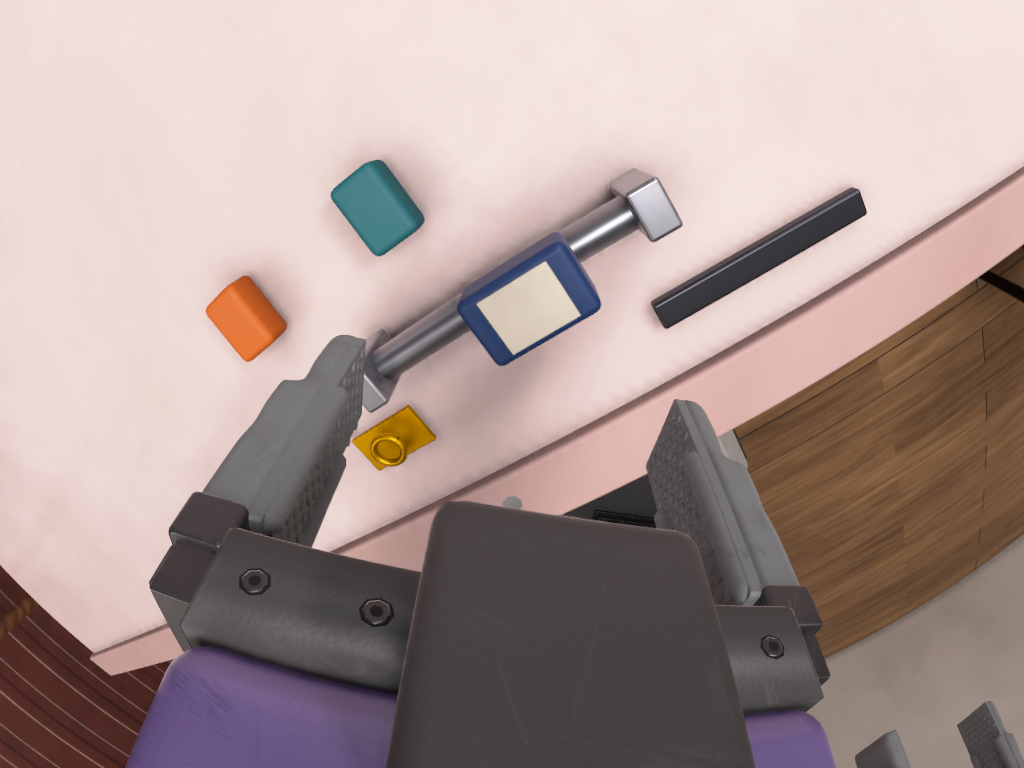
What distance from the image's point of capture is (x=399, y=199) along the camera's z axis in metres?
0.326

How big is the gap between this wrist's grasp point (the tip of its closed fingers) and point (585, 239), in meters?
0.191

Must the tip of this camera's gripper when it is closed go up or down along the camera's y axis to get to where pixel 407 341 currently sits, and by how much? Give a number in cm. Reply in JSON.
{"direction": "up", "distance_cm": 3.7}

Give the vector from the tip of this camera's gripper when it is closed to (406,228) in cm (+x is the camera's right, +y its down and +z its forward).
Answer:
(-7.2, -11.2, 17.4)

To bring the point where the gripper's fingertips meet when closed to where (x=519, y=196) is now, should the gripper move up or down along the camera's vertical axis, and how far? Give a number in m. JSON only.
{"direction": "up", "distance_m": 0.141}

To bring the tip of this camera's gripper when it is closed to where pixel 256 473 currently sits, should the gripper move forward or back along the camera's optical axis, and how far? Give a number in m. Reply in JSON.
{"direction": "back", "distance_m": 0.067}

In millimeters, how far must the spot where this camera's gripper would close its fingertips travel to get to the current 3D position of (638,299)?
259

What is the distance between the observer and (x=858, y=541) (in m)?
1.586

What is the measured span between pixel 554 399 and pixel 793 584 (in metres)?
0.341

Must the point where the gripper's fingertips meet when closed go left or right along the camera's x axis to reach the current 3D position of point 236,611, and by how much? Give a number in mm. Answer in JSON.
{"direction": "left", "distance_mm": 37}

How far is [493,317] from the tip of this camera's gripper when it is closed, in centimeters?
12.7

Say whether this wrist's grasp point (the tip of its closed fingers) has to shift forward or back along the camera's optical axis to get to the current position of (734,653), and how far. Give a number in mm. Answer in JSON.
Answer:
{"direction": "back", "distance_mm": 92}

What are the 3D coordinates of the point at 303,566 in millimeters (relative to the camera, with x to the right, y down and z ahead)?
(-30, 26, 66)

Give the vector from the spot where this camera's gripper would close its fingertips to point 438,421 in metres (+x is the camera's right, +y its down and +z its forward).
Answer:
(-0.065, 0.026, 0.288)

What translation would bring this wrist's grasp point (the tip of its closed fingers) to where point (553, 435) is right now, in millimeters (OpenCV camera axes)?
(35, 38, 291)

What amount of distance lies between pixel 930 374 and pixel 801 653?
1.735 m

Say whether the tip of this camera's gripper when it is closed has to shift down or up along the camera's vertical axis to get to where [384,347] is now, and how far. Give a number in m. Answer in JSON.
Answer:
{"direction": "up", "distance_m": 0.033}

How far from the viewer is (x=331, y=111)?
0.324m

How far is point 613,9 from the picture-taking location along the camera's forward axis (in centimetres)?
28.4

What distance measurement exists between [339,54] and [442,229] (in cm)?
15.6
